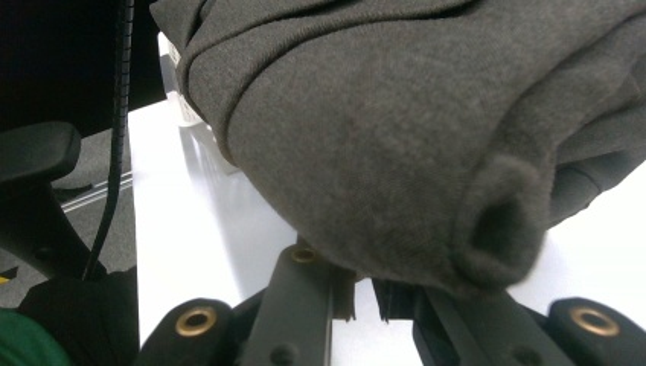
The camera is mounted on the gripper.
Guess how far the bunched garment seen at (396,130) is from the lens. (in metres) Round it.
0.05 metres
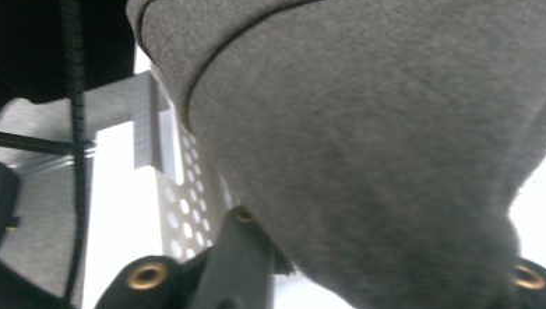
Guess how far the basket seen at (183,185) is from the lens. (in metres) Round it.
0.18 metres
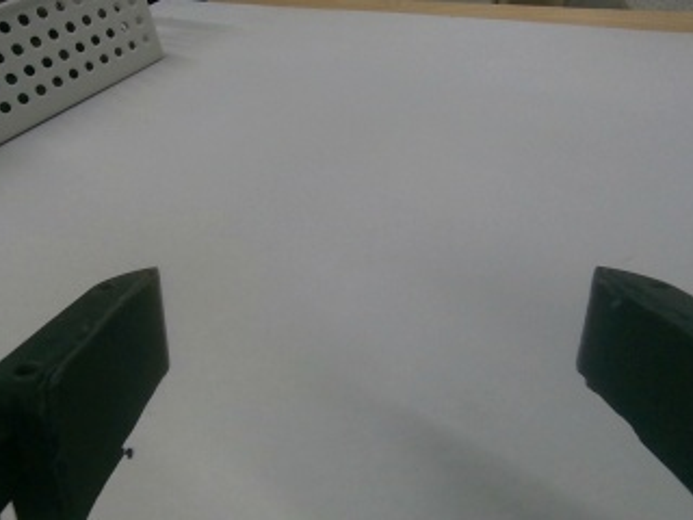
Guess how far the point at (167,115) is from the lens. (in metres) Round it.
0.34 metres
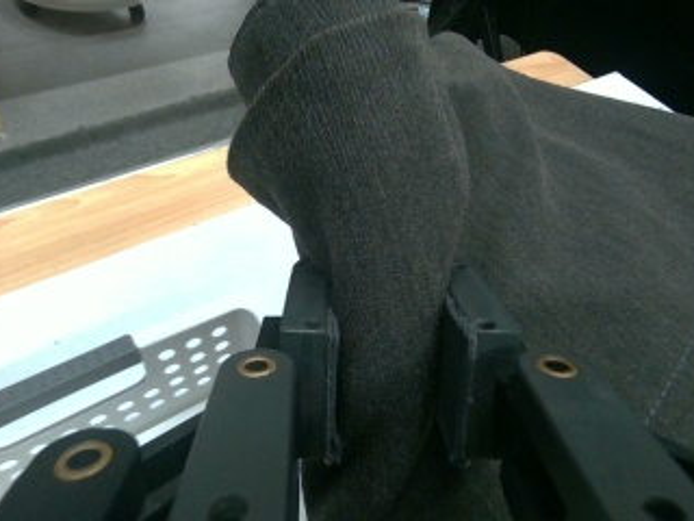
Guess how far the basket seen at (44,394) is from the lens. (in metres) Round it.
0.22 metres
